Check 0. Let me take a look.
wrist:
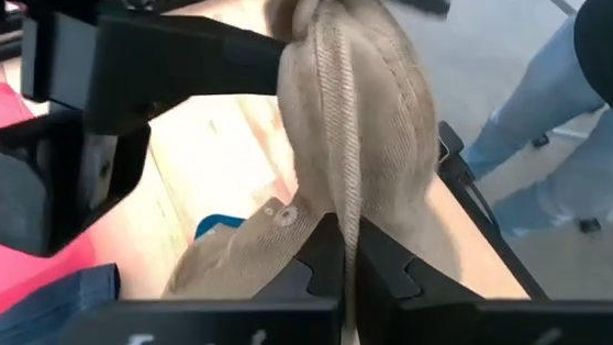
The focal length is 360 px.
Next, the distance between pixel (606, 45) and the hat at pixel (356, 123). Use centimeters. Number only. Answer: 72.1
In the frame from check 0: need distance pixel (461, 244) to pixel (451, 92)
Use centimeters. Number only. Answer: 135.2
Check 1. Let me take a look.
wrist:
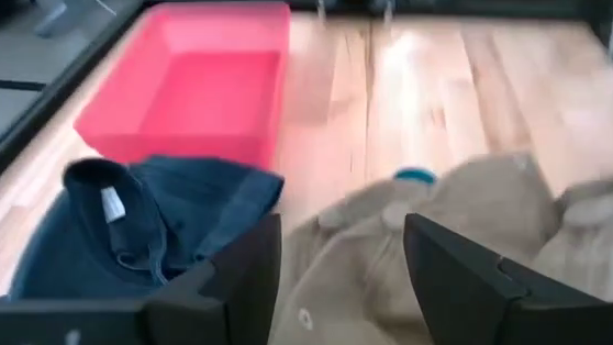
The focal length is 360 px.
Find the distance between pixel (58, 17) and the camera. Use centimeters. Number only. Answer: 237.3
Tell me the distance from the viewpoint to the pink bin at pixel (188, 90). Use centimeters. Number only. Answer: 47.0
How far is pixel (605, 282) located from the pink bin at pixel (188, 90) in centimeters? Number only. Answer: 46.0
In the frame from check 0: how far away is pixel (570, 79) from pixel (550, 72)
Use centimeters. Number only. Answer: 5.0
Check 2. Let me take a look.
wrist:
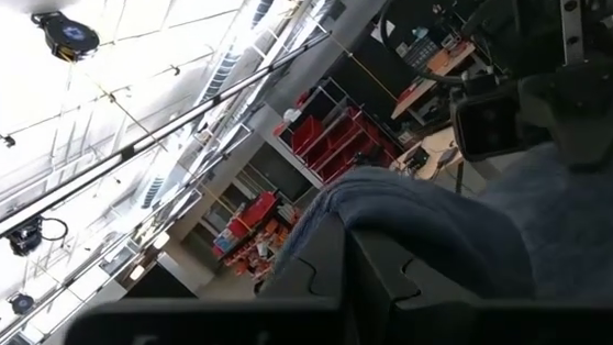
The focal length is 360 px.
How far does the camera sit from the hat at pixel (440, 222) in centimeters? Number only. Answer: 10.2
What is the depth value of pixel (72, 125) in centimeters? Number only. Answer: 341.5
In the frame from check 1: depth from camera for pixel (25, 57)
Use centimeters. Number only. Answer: 217.3
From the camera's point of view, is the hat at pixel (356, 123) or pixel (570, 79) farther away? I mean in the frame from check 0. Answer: pixel (570, 79)
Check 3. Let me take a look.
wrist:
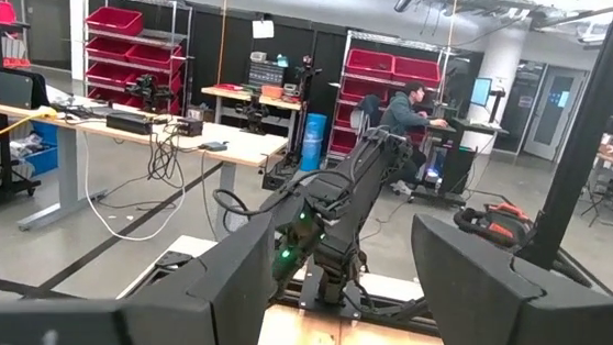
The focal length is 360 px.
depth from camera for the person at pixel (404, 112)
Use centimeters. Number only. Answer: 401.5
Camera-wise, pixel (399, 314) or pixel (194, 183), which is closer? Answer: pixel (399, 314)
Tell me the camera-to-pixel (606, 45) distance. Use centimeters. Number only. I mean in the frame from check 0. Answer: 57.5
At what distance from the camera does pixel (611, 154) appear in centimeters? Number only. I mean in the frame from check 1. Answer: 37.5
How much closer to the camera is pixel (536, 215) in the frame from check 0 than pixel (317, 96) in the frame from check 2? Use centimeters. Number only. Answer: 458.6
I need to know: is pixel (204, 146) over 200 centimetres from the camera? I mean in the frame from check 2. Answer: yes
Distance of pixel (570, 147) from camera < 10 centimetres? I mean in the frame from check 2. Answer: no
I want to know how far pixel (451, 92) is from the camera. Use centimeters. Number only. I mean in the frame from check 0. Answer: 163.4
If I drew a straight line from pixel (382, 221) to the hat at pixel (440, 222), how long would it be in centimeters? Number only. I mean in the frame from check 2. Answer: 2.0
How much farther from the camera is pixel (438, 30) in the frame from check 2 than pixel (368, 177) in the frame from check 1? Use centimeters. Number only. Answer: 400.8
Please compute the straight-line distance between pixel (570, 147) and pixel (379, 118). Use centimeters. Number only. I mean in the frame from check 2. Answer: 516.2
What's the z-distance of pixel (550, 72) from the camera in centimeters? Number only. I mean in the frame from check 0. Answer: 74.3
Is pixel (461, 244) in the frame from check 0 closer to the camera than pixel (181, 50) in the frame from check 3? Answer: yes
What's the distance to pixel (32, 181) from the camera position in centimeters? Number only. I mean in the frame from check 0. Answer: 9.5
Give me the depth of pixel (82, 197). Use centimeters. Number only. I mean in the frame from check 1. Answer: 29.9
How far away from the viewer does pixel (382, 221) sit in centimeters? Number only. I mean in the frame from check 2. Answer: 9.5
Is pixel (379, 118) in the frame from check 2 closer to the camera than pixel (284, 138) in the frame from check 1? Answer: no
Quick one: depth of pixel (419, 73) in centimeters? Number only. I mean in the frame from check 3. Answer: 437.7
